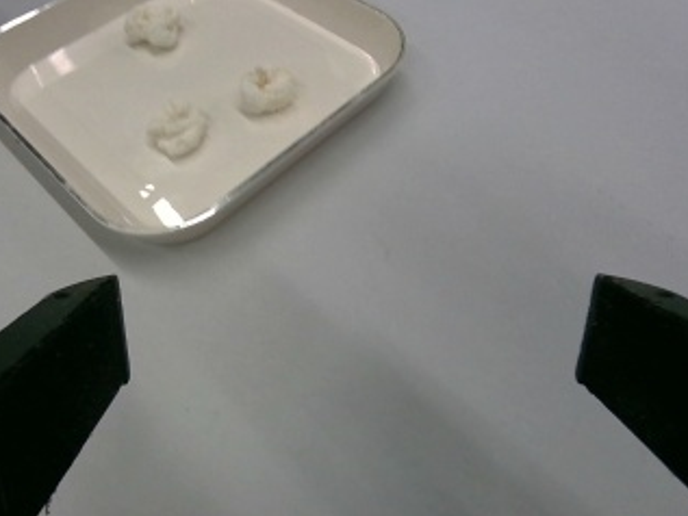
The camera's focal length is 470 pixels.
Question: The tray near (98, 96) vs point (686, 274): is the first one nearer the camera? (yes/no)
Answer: no

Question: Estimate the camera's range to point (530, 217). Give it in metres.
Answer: approximately 0.180 m

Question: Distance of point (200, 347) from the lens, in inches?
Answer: approximately 5.9 in

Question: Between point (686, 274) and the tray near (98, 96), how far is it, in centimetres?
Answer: approximately 24.2 cm

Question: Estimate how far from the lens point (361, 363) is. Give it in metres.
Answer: approximately 0.149 m

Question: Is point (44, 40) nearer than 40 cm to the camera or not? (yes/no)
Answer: yes

